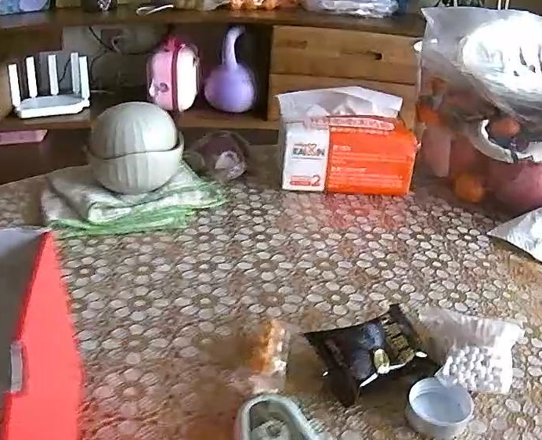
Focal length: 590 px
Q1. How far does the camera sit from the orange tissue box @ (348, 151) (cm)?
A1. About 57.5 centimetres

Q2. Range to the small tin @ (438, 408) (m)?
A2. About 0.339 metres

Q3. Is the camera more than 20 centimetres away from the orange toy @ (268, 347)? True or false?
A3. True

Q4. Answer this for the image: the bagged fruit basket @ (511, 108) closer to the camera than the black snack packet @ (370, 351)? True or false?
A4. False

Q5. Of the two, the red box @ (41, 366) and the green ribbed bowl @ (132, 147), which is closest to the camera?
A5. The red box

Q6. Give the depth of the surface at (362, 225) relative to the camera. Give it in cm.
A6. About 54.6 centimetres

